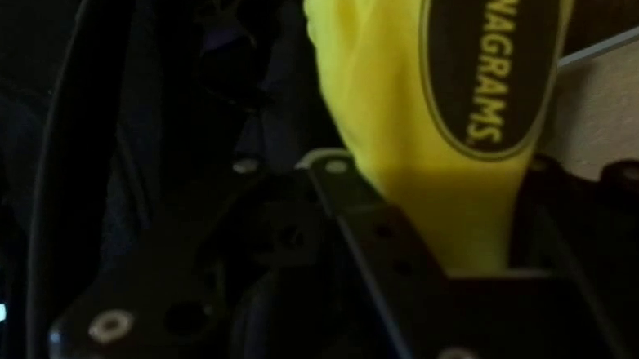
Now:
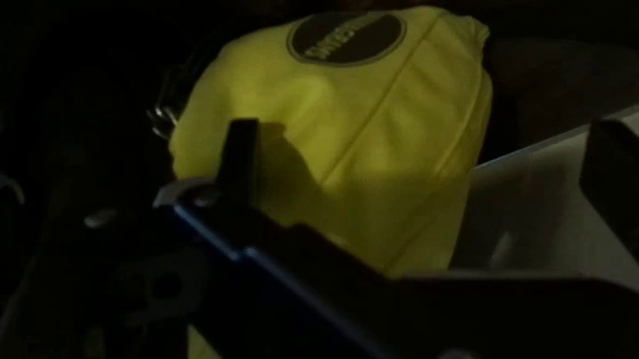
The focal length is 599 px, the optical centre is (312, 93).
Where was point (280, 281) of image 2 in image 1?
on the gripper
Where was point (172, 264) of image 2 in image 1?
on the gripper
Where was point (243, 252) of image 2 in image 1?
on the gripper
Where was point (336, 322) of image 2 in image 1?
on the gripper
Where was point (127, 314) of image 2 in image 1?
on the gripper
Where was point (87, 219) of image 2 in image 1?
on the gripper
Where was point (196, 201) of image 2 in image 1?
on the gripper
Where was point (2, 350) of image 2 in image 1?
on the gripper
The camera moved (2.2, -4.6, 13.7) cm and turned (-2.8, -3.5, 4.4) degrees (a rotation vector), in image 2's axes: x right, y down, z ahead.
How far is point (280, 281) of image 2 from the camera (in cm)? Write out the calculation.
In image 1: it moves with the camera, so can't triangulate
Estimated depth ≈ 8.7 cm
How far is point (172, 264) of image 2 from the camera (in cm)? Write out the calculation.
In image 1: it moves with the camera, so can't triangulate
Estimated depth ≈ 11.3 cm
